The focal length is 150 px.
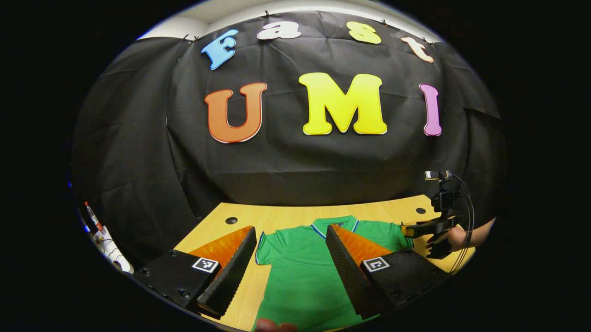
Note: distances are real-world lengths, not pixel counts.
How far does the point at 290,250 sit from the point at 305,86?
0.65 metres

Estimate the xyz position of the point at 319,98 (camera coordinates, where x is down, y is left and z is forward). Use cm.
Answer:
(-30.4, -9.6, 50.1)

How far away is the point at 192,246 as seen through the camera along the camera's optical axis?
0.35 meters

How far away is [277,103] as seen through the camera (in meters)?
0.53

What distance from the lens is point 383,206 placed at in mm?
540

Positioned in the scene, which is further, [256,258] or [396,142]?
[396,142]

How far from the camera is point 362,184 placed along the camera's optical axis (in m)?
0.58

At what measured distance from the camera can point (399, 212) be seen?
18.54 inches

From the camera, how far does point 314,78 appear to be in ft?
1.56

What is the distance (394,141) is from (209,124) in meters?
0.81

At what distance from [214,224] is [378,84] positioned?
940 mm

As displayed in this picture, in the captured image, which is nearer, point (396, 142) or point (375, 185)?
point (396, 142)

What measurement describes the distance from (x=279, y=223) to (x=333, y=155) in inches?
14.28

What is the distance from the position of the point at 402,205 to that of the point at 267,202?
2.043 ft

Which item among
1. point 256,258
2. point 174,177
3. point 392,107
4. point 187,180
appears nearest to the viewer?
point 256,258

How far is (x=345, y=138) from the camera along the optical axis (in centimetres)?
53.3

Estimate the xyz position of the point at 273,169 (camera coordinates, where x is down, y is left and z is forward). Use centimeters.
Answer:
(0.4, 8.7, 60.5)

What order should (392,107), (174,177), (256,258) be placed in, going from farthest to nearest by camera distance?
(174,177)
(392,107)
(256,258)

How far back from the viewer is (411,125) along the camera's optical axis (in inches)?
18.08

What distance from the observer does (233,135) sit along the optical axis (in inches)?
22.80

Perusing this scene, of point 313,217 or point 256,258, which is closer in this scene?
point 256,258

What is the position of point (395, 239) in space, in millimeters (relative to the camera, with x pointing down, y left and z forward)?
(252, -320, 331)

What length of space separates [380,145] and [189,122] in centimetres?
85.7
